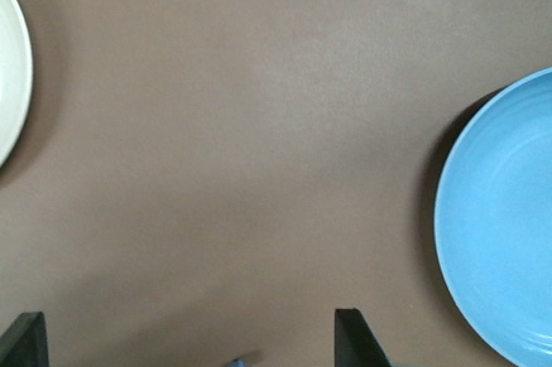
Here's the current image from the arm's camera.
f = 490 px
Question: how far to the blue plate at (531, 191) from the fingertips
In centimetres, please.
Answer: The fingertips are 25.8 cm from the blue plate at (531, 191).

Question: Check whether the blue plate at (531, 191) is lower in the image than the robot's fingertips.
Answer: No.

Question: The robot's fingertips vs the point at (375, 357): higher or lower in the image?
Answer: The robot's fingertips are higher in the image.

